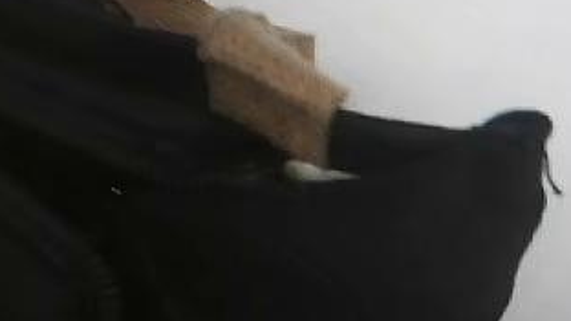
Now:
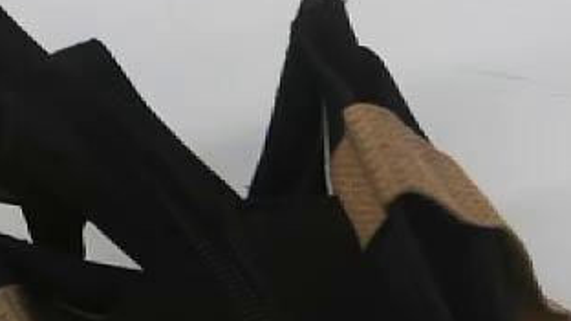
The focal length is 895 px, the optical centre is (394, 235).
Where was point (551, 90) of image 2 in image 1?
out of view
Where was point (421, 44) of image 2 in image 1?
out of view
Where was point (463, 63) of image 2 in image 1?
out of view
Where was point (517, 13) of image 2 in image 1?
out of view
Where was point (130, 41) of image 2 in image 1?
out of view
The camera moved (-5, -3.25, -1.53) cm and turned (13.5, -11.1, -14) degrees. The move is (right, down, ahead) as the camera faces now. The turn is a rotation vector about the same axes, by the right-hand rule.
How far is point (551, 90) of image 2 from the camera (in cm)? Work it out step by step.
Same point in image 1: out of view, so can't triangulate
Depth ≈ 39.4 cm
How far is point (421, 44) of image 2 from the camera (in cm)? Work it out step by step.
Same point in image 1: out of view, so can't triangulate
Depth ≈ 40.7 cm
